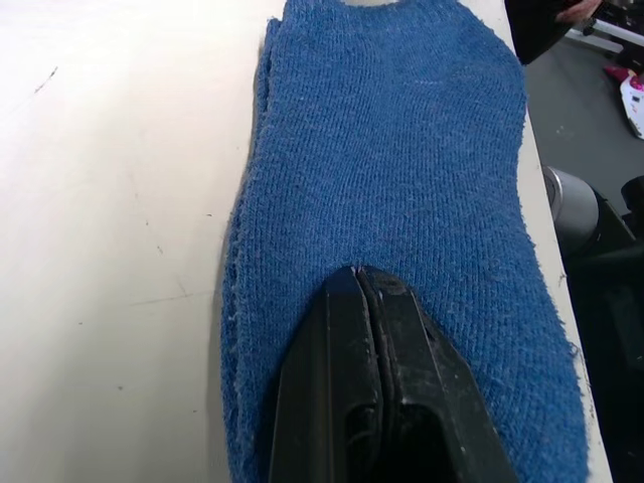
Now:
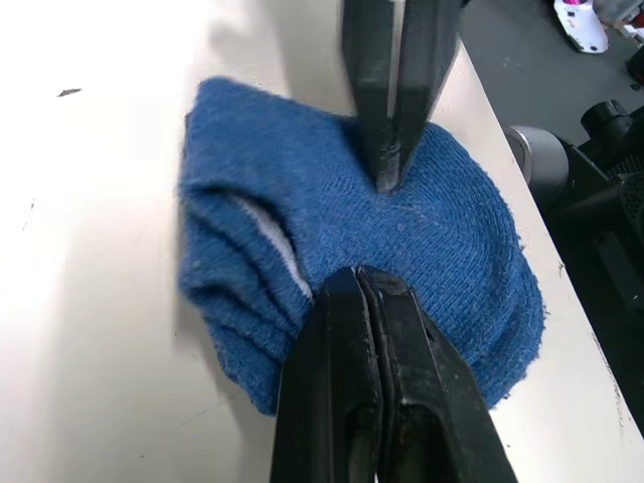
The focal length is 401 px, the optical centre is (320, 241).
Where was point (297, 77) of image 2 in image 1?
hidden
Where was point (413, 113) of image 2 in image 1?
moved
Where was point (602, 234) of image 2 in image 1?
[617, 288]
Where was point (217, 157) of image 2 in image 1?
moved
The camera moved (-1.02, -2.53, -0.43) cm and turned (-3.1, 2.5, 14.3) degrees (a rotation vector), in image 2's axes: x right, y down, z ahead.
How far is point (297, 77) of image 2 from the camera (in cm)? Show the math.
In image 1: hidden, so can't triangulate
Depth: about 15.5 cm
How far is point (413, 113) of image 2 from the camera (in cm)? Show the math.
In image 1: it moved, so can't triangulate
Depth: about 10.2 cm
